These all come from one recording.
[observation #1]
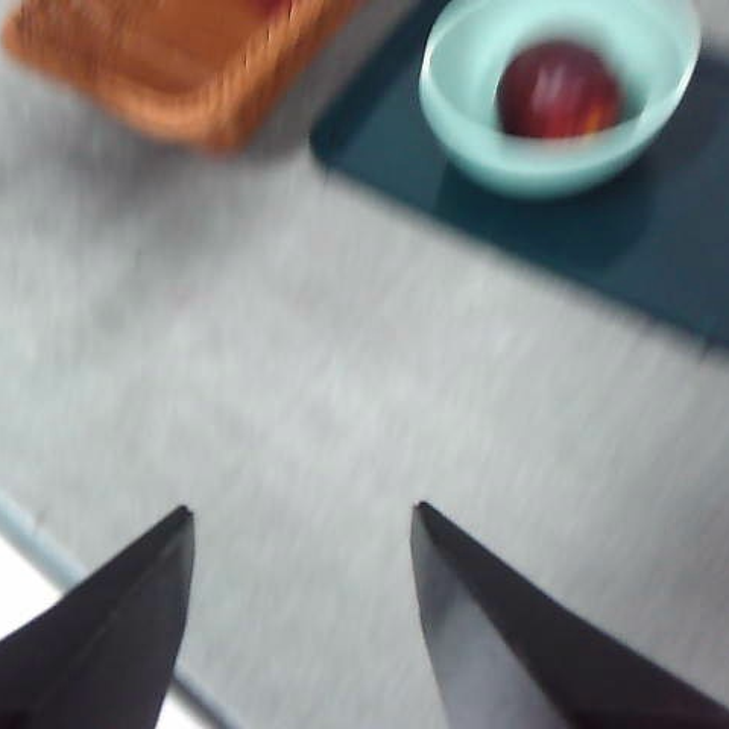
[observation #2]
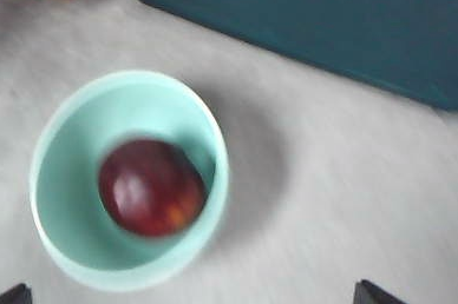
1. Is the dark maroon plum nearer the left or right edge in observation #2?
Left
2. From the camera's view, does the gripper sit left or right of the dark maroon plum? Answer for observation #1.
Left
